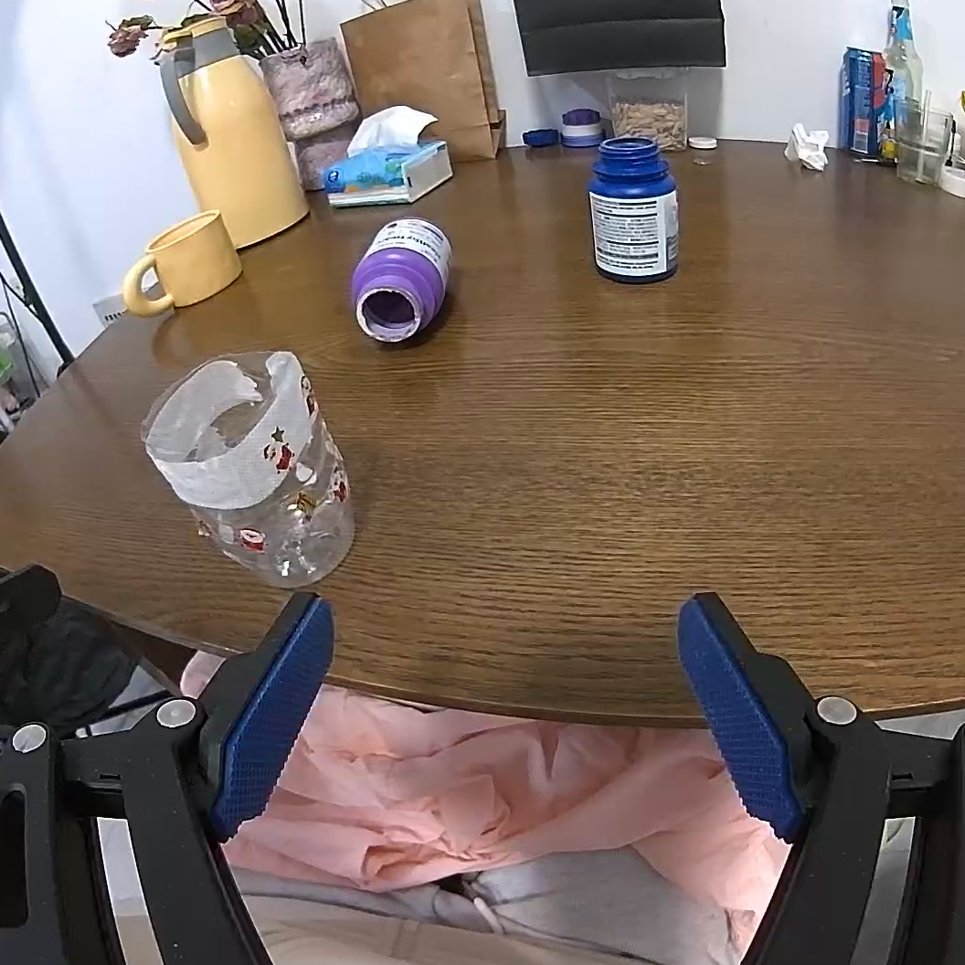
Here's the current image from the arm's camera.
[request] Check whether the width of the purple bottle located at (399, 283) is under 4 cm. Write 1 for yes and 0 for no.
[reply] 0
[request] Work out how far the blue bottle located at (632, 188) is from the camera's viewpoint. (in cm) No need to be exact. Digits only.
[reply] 34
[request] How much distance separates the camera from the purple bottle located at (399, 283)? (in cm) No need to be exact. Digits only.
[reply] 33
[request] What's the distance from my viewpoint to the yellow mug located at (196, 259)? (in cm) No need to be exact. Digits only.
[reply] 50
